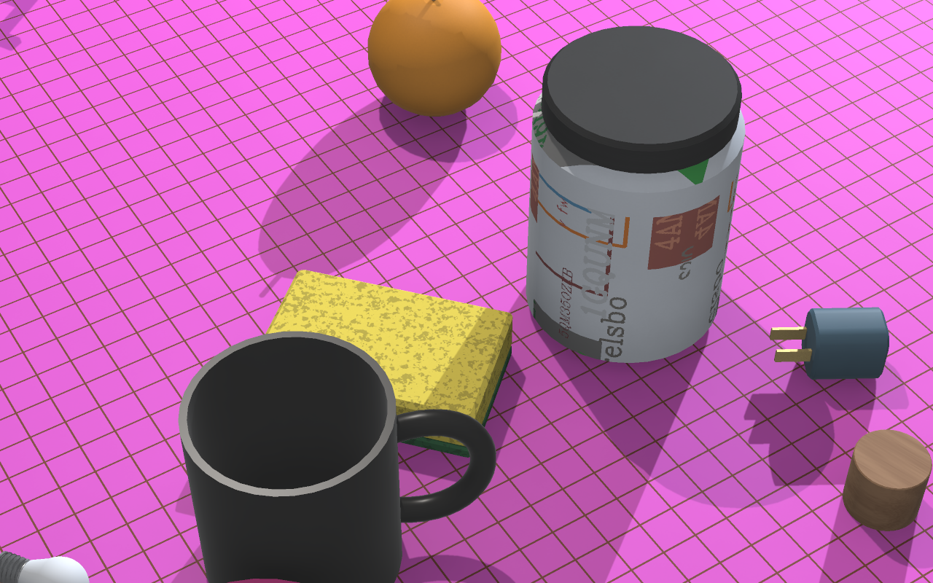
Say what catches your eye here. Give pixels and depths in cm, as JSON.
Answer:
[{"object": "jar", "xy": [632, 192], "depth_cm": 64.3}, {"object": "charger", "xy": [838, 343], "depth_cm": 69.4}]

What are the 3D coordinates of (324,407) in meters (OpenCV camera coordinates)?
(-0.054, 0.044, 0.641)

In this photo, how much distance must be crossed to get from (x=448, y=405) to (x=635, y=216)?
0.349ft

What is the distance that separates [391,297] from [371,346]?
0.096 ft

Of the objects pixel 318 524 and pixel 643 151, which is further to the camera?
pixel 643 151

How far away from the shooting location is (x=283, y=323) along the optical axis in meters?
0.701

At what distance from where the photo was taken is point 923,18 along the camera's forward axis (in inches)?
35.29

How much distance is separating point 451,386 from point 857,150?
0.876 feet

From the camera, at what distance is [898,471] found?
25.38 inches

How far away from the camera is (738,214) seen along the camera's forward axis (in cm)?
78.7

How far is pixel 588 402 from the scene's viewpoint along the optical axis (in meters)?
0.705

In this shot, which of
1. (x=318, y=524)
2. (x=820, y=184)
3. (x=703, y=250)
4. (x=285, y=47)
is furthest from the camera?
(x=285, y=47)

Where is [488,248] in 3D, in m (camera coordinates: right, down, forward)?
(0.010, -0.020, 0.771)

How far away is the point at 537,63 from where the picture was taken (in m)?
0.869

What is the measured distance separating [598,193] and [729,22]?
281 mm

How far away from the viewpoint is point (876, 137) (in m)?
0.827

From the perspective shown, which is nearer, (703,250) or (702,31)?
(703,250)

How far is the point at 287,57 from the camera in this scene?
2.860ft
